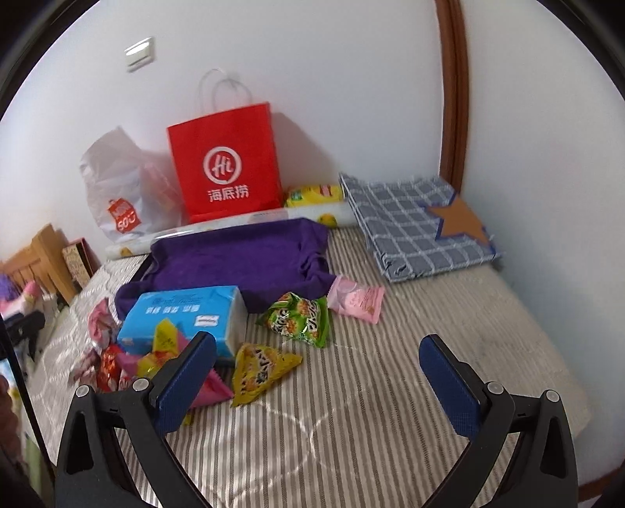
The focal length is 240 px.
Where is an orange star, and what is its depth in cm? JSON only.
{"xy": [459, 219], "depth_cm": 42.5}
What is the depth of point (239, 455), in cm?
16.2
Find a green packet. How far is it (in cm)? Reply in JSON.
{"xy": [293, 316], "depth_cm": 26.4}
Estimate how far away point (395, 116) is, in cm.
50.3
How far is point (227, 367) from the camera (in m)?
0.24
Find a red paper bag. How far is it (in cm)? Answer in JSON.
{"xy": [224, 154], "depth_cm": 43.3}
